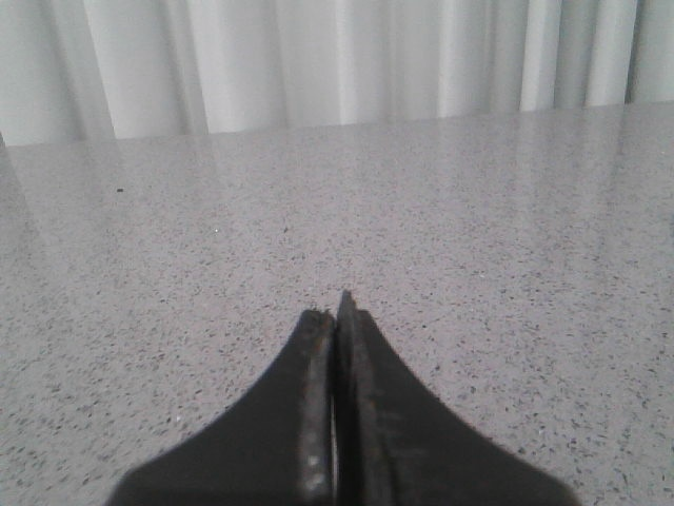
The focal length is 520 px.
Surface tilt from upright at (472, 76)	0 degrees
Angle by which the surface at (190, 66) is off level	90 degrees
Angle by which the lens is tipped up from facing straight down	62 degrees
